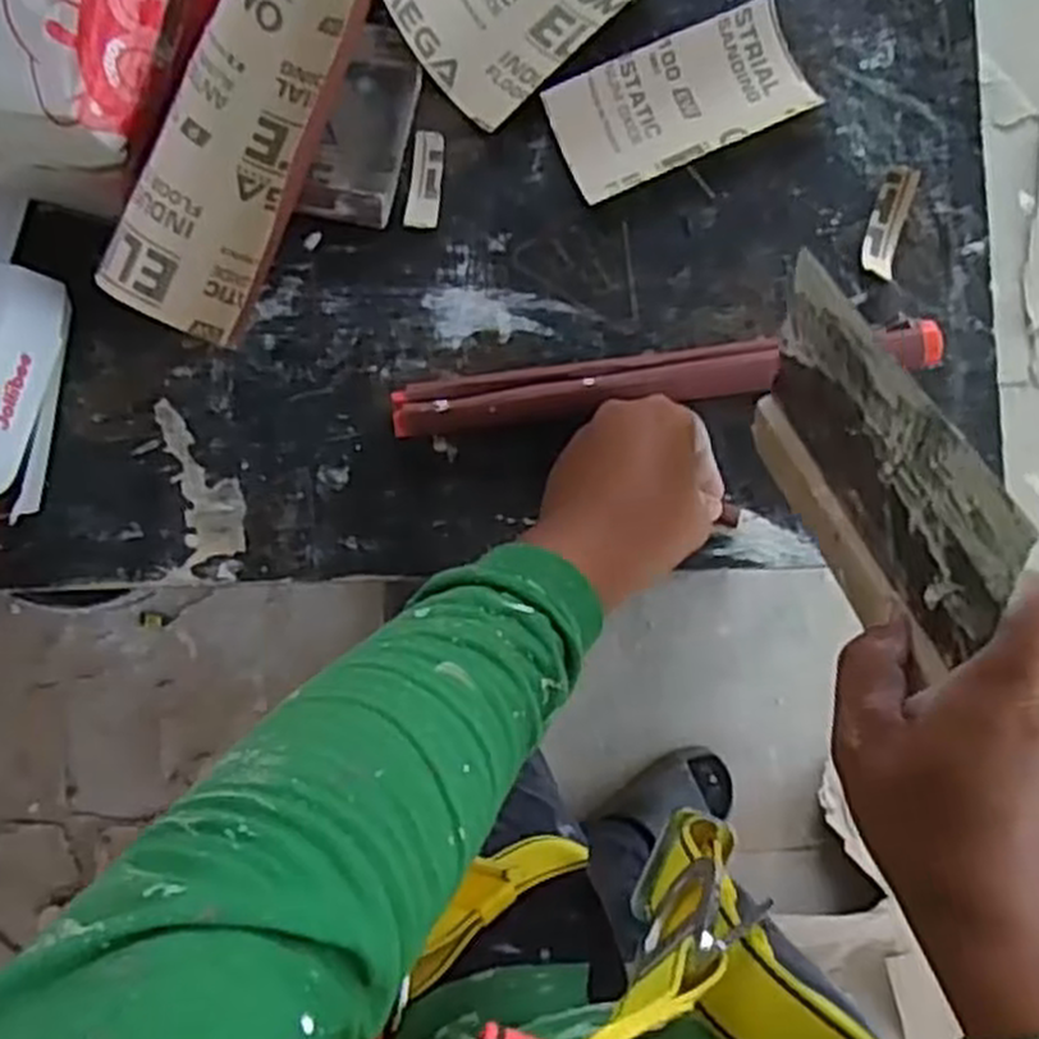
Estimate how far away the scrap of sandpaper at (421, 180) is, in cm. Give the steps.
Opposite edges: (433, 131), (419, 230)
Real size: about 6.2 cm
Apparent size = sqrt((433 - 419)^2 + (230 - 131)^2) = 100 px
Focal length: about 970 px
Depth = focal length * real size / apparent size = 970 * 6.2 / 100 = 60.1 cm
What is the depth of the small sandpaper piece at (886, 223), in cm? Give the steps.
Opposite edges: (903, 165), (873, 275)
Real size: about 6.9 cm
Apparent size = sqrt((903 - 873)^2 + (275 - 165)^2) = 114 px
Depth = focal length * real size / apparent size = 970 * 6.9 / 114 = 58.7 cm
